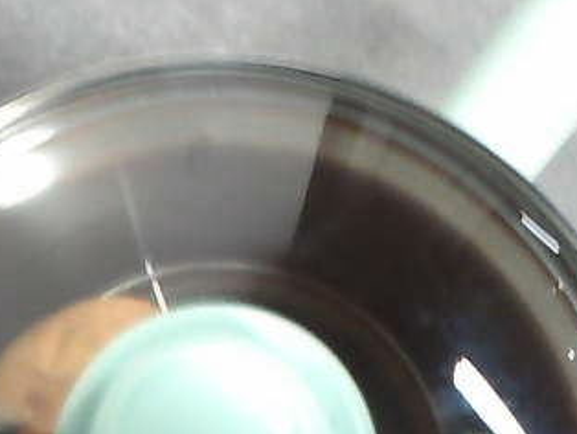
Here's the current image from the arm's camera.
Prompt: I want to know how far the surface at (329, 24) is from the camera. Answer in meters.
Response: Depth: 0.341 meters.

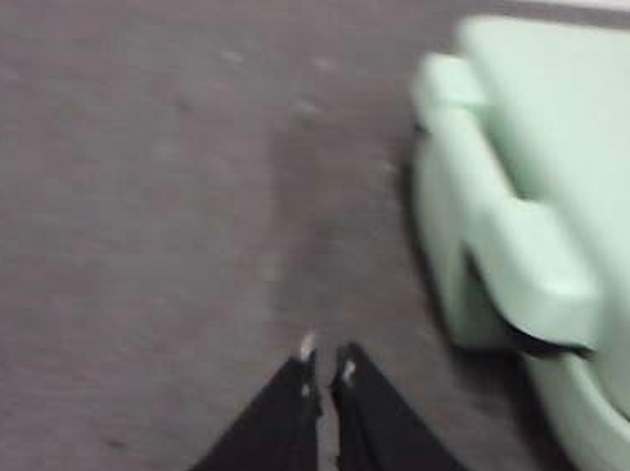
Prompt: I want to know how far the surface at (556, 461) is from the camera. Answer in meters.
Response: Depth: 0.278 meters.

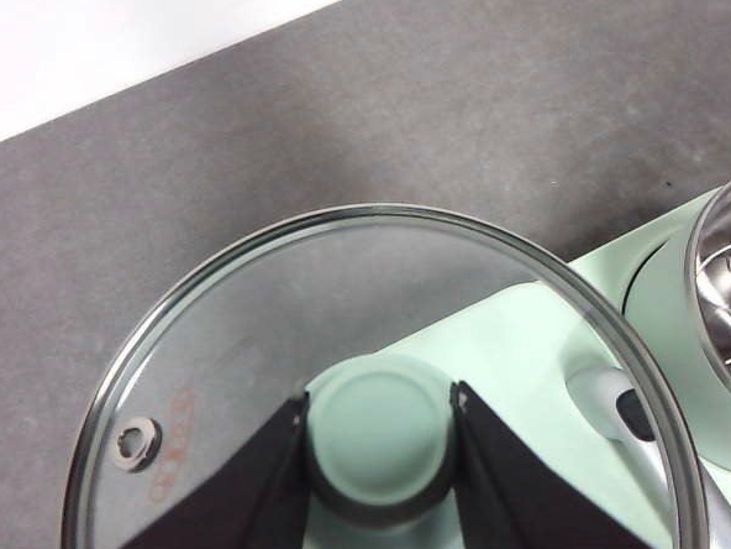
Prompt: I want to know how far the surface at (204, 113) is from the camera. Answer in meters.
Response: Depth: 0.468 meters.

